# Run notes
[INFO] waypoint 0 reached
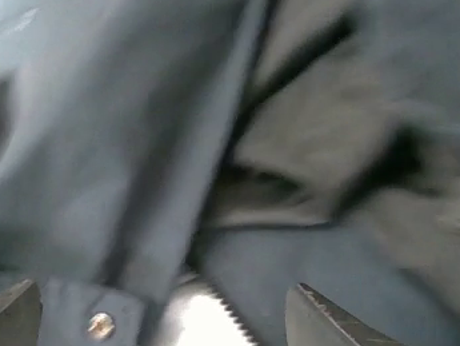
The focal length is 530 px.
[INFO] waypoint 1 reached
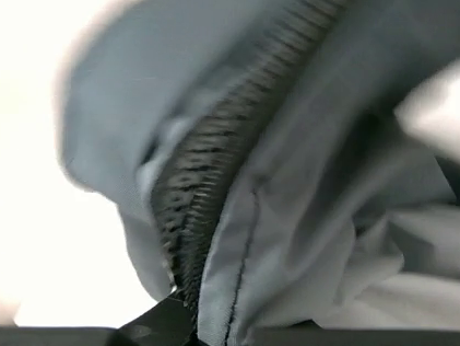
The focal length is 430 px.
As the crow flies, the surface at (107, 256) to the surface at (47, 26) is 0.355 m.
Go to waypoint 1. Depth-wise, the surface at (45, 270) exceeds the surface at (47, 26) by 0.128 m.
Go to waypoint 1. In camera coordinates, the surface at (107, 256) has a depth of 0.694 m.
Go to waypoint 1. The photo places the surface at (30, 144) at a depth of 0.679 m.
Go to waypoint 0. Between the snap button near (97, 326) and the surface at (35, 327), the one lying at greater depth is the snap button near (97, 326).
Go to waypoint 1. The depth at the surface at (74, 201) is 0.763 m.
